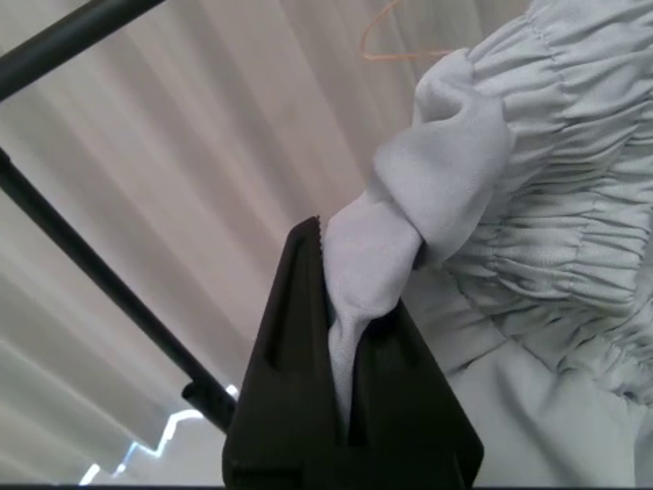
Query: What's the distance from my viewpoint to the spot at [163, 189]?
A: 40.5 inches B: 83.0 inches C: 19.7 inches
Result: A
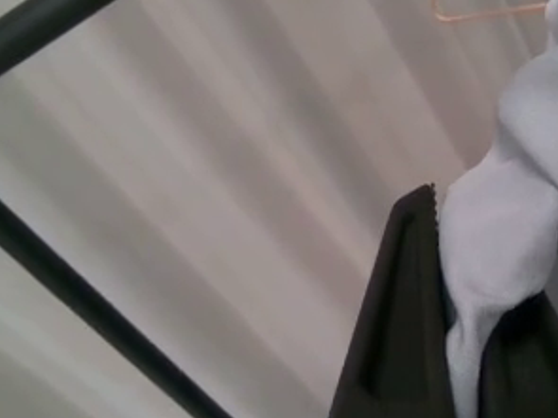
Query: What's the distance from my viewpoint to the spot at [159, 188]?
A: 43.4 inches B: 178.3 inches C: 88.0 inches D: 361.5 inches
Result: A
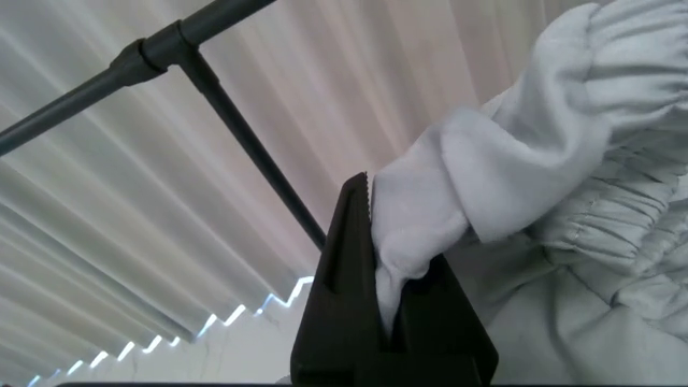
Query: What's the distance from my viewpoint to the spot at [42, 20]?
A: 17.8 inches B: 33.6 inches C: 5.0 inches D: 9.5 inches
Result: B
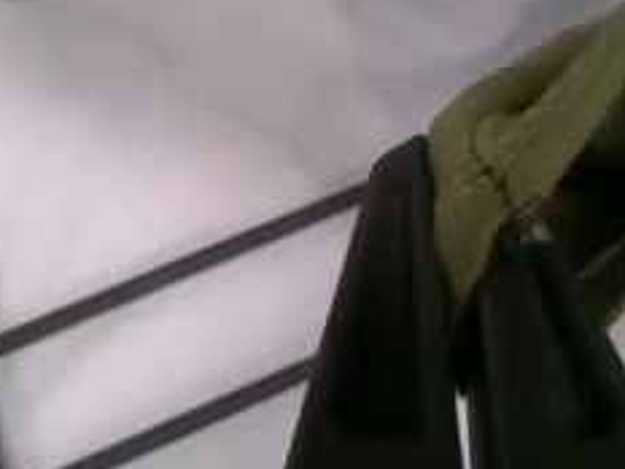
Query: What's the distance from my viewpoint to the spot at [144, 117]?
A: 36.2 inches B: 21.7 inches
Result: A
